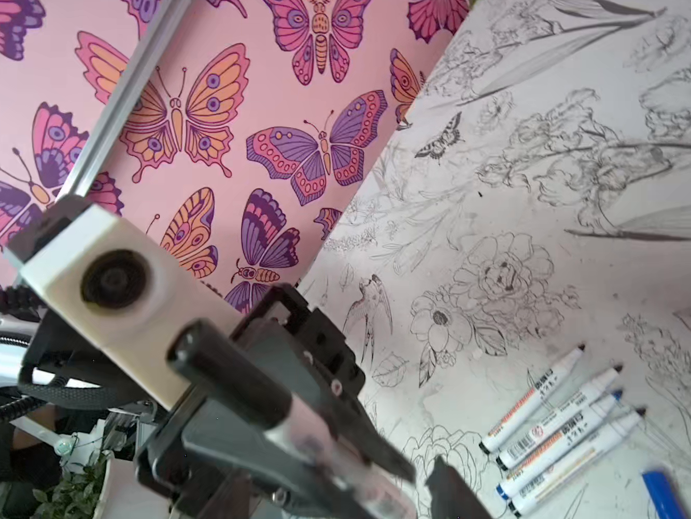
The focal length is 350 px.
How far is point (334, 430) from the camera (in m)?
0.110
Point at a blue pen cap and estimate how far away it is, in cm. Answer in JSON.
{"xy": [658, 485], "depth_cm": 23.8}
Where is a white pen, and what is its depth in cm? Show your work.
Location: (554, 375)
Edges: (483, 452), (583, 344)
Apparent span = sqrt((583 - 483)**2 + (452 - 344)**2) = 147 px
Physical span ~ 12.5 cm
Distance from the camera = focal length * physical span / apparent span = 350 * 12.5 / 147 = 29.8 cm
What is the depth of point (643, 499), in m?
0.247
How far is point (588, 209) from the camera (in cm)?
35.0
